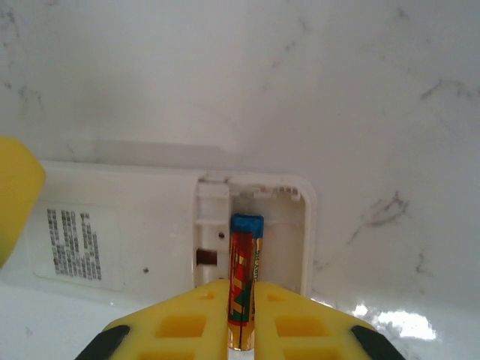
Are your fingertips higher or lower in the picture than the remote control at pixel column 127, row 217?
Lower.
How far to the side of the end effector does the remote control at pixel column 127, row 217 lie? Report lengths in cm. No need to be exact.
Left: 4 centimeters.
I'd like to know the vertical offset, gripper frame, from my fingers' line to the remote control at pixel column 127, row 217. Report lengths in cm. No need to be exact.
Up: 2 centimeters.
